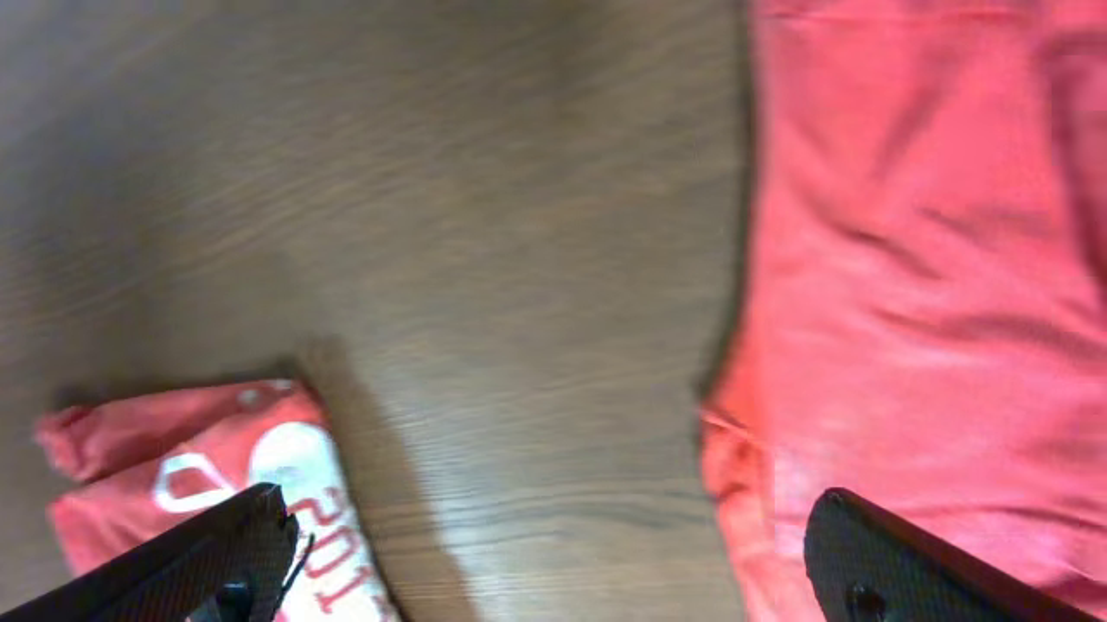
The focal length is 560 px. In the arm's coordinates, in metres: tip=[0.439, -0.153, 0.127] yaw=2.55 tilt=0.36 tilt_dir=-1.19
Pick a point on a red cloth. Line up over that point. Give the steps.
Red cloth: at (912, 387)
Going straight down, the gripper lands at: (652, 325)
Error right in the picture ≈ 0.089 m
Error up in the picture ≈ -0.012 m
Picture right, in the arm's axes = (cos(yaw), sin(yaw)) = (cos(2.55), sin(2.55)) = (-0.830, 0.558)
Picture up, in the arm's axes = (-sin(yaw), cos(yaw)) = (-0.558, -0.830)
Move = error right × picture right + error up × picture up = 0.089 × (-0.830, 0.558) + (-0.012) × (-0.558, -0.830) = (-0.067, 0.060) m
New position = tip + move = (0.439, -0.153) + (-0.067, 0.060) = (0.372, -0.093) m
Distance to move = √((-0.067)² + 0.060²) = 0.090 m
Lined up before moving (within 0.02 m)? 0.090 ≥ 0.02, so no
